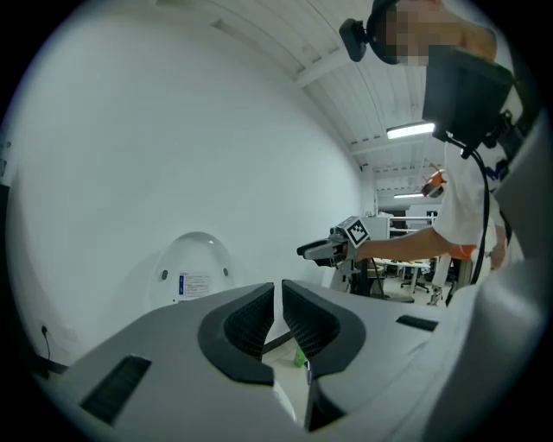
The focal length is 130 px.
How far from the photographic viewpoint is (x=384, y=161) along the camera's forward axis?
2456 mm

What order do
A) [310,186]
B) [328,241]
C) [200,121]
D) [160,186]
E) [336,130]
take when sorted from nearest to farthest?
[328,241]
[160,186]
[200,121]
[310,186]
[336,130]

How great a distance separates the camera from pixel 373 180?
8.954 ft

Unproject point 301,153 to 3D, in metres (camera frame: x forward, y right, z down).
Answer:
(1.138, 0.221, -0.601)

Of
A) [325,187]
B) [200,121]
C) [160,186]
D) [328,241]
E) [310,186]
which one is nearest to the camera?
[328,241]

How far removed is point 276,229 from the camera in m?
0.910

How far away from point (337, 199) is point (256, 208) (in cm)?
125.9

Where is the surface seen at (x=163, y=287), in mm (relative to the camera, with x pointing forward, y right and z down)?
(368, -438, 271)

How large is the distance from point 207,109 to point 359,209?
110.29 inches

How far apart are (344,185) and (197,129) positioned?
76.52 inches

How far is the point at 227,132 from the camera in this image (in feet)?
2.184

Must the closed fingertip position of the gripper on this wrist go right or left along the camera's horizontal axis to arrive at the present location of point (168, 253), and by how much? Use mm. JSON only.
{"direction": "left", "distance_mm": 436}

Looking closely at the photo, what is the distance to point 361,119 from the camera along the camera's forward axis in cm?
155.7

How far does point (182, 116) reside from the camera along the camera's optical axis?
0.486m

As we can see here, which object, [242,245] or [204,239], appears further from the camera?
[242,245]

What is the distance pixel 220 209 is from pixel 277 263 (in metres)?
0.545

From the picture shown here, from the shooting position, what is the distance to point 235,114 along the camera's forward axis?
0.691 metres

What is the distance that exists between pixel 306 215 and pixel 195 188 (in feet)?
2.897

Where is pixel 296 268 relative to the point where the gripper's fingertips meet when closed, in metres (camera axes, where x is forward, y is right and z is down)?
(0.936, 0.147, 0.371)

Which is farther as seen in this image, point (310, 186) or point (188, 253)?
point (310, 186)

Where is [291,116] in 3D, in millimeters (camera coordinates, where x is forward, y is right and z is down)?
(1063, 128, -972)

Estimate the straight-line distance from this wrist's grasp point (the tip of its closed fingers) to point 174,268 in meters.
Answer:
0.548

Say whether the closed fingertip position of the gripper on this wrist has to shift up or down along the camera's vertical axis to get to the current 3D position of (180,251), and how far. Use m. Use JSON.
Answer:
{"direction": "down", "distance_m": 0.087}

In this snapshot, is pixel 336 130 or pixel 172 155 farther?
pixel 336 130

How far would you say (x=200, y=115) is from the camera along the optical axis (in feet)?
1.792

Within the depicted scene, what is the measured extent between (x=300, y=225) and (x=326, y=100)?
1.779m

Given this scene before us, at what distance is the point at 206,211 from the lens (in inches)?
23.68
